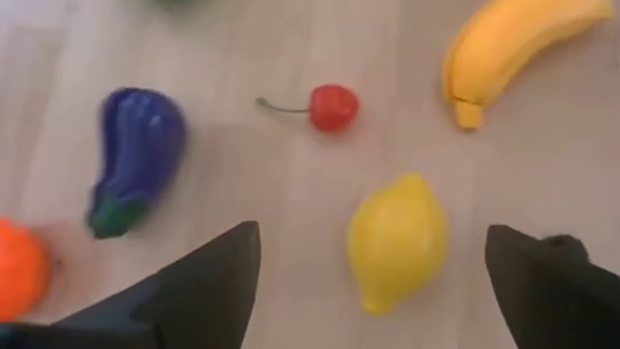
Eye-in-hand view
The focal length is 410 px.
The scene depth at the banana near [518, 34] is 18.5 centimeters.
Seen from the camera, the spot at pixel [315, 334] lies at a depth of 20.0 centimeters.
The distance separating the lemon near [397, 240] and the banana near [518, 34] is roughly 11.2 centimeters.
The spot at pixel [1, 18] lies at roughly 25.6 centimeters from the camera.
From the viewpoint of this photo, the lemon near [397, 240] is 16.4 centimeters away.
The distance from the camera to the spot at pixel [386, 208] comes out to 17.0 centimeters.
